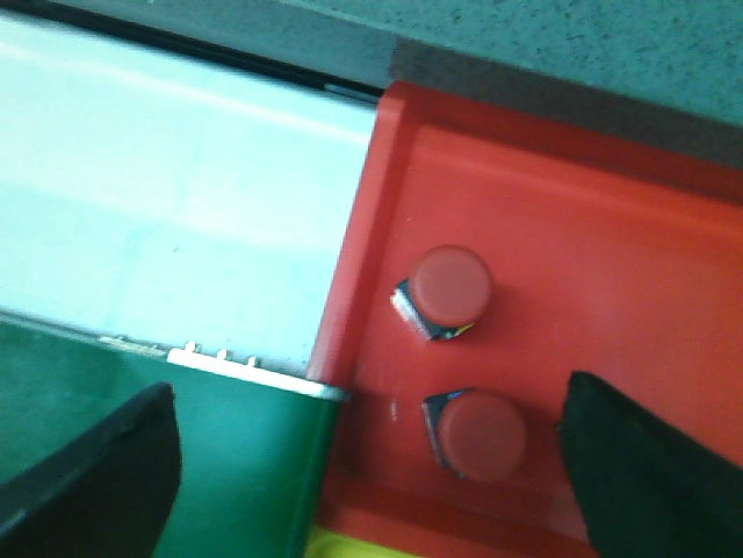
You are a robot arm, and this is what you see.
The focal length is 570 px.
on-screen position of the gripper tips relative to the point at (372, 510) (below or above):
above
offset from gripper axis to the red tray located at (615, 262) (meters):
right by 0.140 and down by 0.045
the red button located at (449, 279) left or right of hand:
right
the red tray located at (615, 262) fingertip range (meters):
0.263
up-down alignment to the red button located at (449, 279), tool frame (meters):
down by 0.023
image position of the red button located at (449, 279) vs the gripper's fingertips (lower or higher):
higher
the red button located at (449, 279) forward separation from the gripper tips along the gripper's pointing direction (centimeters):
13.6
